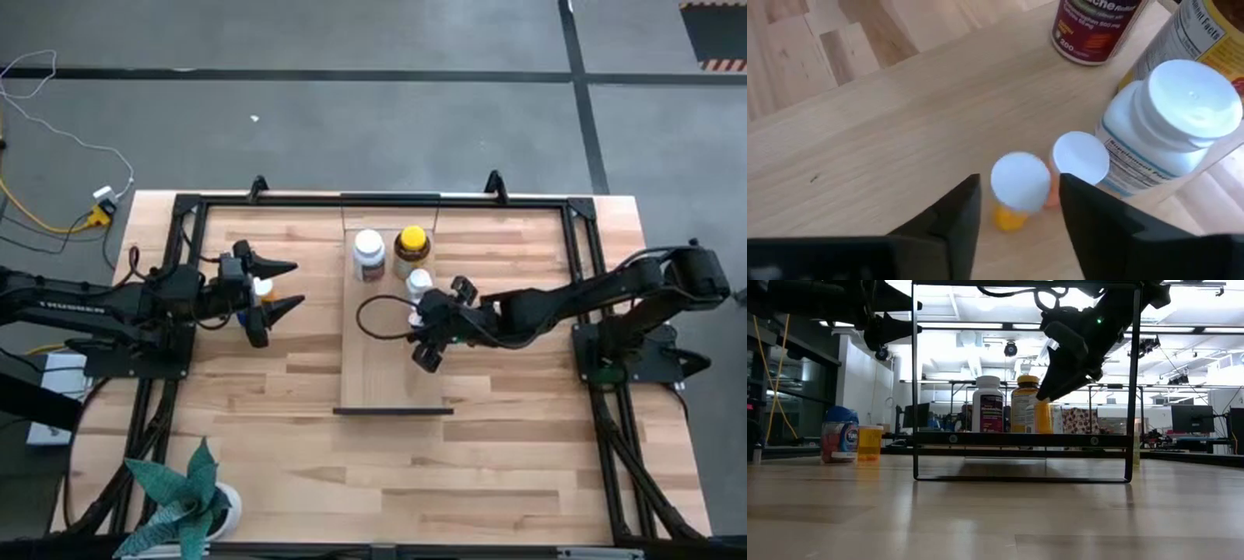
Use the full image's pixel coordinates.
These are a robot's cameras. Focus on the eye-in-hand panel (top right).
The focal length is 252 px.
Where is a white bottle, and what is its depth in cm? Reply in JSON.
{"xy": [1166, 125], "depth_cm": 10.0}
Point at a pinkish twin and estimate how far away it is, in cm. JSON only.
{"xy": [1077, 162], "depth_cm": 11.1}
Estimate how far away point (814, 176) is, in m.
0.163
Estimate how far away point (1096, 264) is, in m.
0.074
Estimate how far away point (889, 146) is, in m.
0.173
